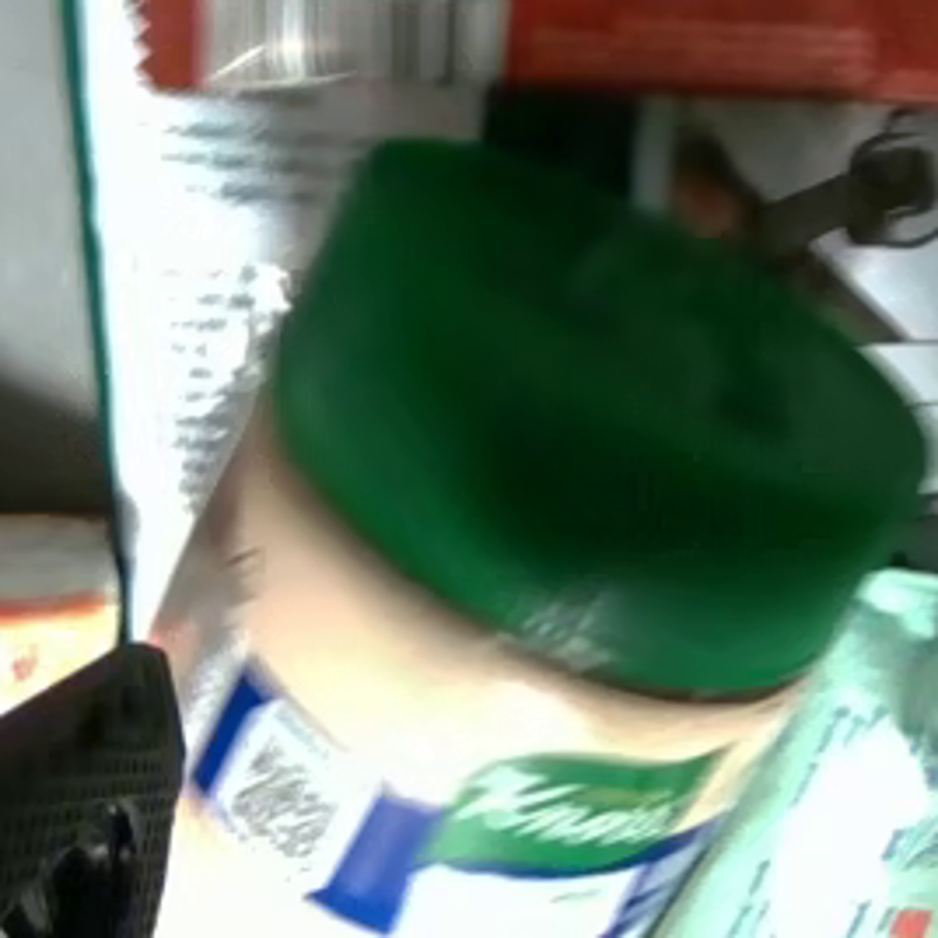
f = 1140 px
The green ribbed lid at x=603, y=442 less wide than 4 cm?
no
What distance separates the jar at x=558, y=512 from the camera? Roughly is fine.
9 cm
